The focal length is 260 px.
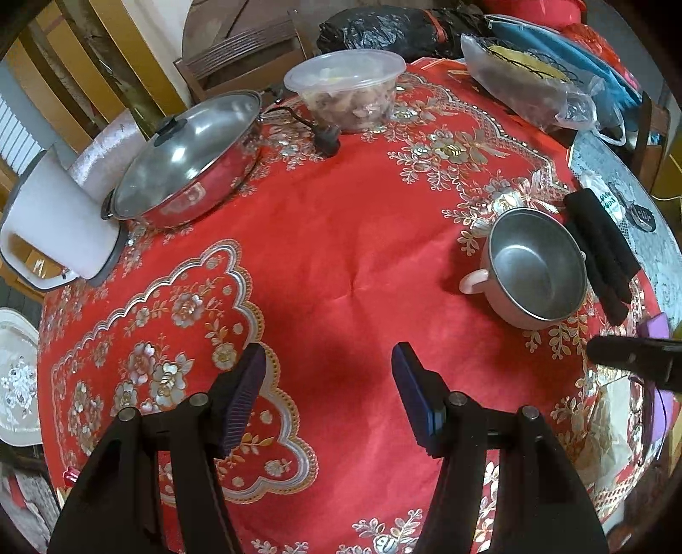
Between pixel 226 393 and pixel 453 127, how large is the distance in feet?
1.302

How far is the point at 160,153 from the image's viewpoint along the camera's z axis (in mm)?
343

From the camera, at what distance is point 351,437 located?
0.588 feet

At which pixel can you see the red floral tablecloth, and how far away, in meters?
[341, 239], 0.257 meters

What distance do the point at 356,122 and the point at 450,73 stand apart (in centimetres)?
32.2

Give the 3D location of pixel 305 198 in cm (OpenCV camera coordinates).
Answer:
(-2.6, -9.3, 29.2)

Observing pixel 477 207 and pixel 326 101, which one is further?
pixel 326 101

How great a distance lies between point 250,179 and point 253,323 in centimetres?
20.5

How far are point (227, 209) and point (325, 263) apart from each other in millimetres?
163

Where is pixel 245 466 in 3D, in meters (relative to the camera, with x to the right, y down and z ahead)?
(-0.073, 0.166, 0.182)

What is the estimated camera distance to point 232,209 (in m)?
0.313

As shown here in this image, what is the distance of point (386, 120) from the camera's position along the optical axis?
0.321 m

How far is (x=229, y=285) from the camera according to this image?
0.867 feet

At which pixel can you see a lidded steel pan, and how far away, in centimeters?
[188,158], 36.2 centimeters

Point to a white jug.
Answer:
(56, 222)

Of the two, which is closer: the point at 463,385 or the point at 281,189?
the point at 463,385

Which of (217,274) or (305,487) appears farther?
(217,274)

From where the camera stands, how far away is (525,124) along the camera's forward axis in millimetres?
278

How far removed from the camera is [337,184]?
291 millimetres

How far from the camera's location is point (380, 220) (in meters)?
0.256
